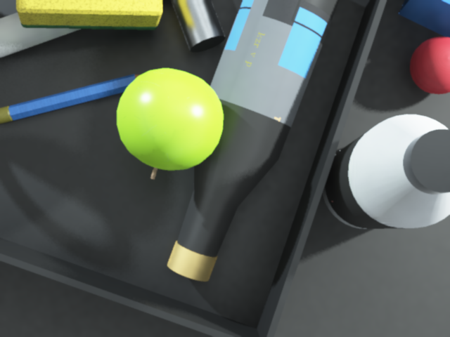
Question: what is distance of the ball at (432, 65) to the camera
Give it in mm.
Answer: The depth of the ball at (432, 65) is 436 mm.

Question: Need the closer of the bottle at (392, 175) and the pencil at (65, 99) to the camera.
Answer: Checking the bottle at (392, 175) against the pencil at (65, 99), the one with less depth is the bottle.

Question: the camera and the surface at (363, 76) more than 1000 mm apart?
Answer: Nope

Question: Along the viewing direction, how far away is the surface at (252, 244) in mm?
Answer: From the lens, the surface at (252, 244) is about 457 mm away.

